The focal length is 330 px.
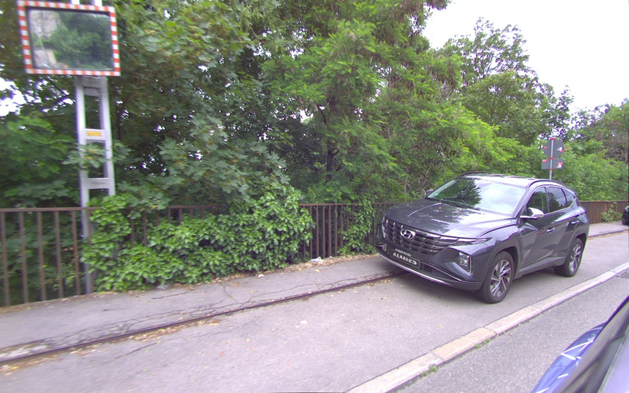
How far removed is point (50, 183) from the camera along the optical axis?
13.2 feet

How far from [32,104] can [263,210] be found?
133 inches

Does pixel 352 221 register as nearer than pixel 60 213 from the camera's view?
No

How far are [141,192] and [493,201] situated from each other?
653 cm

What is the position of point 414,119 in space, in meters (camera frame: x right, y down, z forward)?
(2.06, -1.40, 6.44)

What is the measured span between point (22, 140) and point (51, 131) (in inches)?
14.1

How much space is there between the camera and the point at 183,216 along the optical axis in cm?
432

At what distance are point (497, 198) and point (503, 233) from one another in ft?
10.4

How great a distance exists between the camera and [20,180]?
14.7 feet

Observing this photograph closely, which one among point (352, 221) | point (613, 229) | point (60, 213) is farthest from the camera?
point (613, 229)

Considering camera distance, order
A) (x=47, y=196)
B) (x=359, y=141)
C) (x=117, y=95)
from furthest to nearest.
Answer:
(x=359, y=141) → (x=117, y=95) → (x=47, y=196)

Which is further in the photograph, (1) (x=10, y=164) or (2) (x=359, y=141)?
(2) (x=359, y=141)

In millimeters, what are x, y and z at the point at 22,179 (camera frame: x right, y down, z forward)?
(-4049, -181, 4568)

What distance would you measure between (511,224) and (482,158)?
7.49 metres

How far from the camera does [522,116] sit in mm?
15585

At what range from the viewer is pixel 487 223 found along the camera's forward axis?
4233 mm

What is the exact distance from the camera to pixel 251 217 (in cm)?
451

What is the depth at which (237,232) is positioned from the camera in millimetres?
4461

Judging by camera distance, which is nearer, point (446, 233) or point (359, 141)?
point (446, 233)

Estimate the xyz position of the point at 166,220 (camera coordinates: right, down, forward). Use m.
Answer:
(-1.86, 0.35, 4.20)

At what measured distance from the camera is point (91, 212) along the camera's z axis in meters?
3.72

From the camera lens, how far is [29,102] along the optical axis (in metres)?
4.31

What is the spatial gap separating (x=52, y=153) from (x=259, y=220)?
8.87ft
